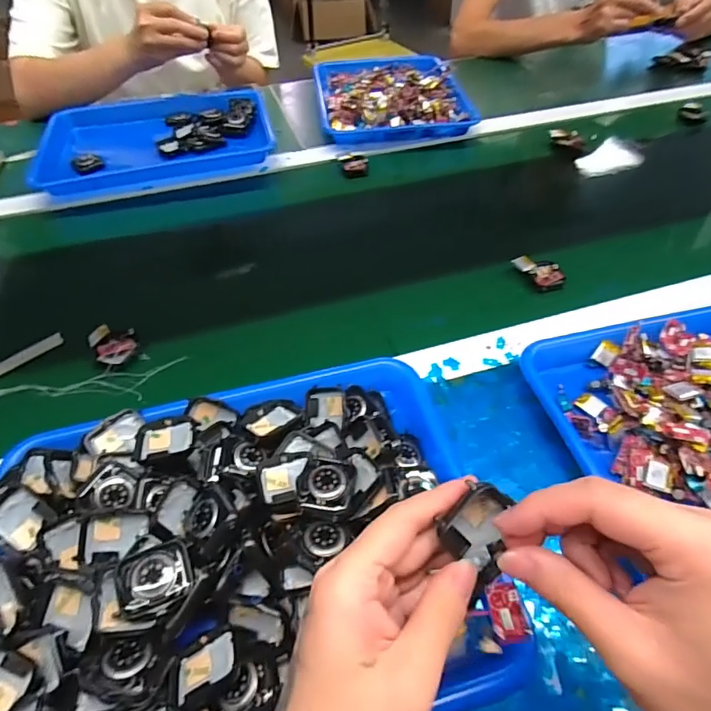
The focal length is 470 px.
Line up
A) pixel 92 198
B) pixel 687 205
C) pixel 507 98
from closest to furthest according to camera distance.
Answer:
pixel 92 198 → pixel 507 98 → pixel 687 205

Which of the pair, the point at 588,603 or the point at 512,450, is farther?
the point at 512,450

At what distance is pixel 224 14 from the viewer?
874 millimetres

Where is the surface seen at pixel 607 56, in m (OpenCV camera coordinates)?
(0.608, -0.721, 1.139)

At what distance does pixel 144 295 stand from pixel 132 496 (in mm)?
820

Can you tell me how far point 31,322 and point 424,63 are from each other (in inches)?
34.76

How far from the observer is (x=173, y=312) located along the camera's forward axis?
109.6 centimetres

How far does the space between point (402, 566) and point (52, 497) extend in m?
0.250

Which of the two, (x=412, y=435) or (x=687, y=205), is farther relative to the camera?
(x=687, y=205)

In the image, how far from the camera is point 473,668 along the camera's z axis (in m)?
0.290

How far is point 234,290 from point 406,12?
1.966 meters

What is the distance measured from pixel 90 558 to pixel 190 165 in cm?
54.1

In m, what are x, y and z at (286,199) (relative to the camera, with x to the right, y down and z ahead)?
(-0.115, -0.261, 0.792)

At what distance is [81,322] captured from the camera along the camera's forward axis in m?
0.960

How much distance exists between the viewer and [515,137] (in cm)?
74.3

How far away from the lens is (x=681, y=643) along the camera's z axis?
0.172 m

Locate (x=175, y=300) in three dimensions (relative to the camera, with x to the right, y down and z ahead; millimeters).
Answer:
(-415, -126, 1089)

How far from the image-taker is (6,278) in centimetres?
82.8

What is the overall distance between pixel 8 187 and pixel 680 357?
88.3 cm

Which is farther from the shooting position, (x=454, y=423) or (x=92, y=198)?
(x=92, y=198)

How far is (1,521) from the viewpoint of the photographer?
1.056 ft

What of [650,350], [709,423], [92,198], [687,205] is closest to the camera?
[709,423]

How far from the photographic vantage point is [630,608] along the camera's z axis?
189 mm
